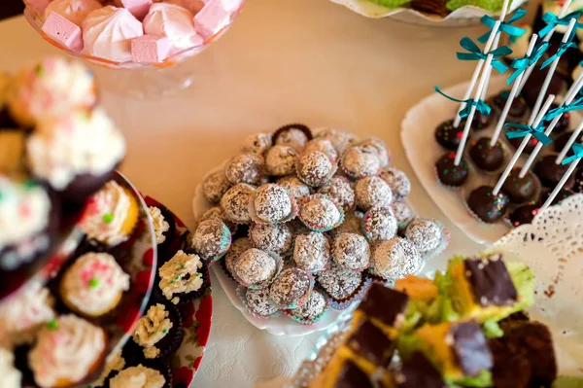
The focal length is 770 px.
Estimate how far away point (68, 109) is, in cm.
43.0
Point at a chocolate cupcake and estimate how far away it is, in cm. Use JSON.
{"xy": [158, 331], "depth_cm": 59.2}
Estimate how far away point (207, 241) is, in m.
0.62
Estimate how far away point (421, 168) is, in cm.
72.9
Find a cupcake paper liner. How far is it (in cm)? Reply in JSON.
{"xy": [266, 282], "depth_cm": 62.4}
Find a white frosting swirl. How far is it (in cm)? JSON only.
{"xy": [74, 147], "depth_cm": 42.5}
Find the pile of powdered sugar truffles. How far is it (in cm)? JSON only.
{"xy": [311, 221], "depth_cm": 63.1}
